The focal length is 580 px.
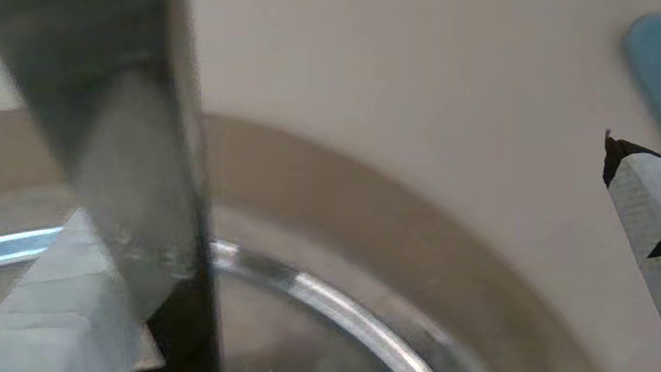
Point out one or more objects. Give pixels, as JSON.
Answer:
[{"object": "straight flat utensil handle", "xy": [83, 88]}]

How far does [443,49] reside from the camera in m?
0.207

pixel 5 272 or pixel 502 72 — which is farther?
pixel 502 72

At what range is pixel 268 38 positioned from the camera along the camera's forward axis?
200 millimetres

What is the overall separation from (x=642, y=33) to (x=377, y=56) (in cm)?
10.4

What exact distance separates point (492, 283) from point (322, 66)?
91 millimetres

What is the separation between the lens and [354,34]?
0.205 metres

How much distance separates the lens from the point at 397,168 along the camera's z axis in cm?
18.5

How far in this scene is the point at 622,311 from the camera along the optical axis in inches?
6.78

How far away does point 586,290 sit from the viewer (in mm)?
174

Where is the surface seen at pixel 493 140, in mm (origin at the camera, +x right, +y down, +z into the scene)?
(55, -15, 194)

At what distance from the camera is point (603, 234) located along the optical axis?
0.183 meters

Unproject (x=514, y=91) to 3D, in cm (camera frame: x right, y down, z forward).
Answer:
(6.5, -3.3, 20.3)

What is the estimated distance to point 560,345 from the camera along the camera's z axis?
6.50 inches

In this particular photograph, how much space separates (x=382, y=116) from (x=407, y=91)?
0.55 inches

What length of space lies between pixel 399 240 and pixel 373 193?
0.68 inches
